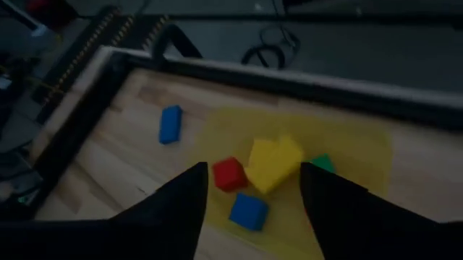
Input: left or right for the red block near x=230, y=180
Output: left
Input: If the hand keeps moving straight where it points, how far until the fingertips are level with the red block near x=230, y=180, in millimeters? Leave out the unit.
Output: 138
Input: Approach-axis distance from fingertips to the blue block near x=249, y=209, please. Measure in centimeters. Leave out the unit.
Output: 10.6
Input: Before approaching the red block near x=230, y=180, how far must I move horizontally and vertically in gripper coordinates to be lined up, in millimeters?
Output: left 14, down 92
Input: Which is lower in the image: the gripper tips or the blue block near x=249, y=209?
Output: the blue block near x=249, y=209
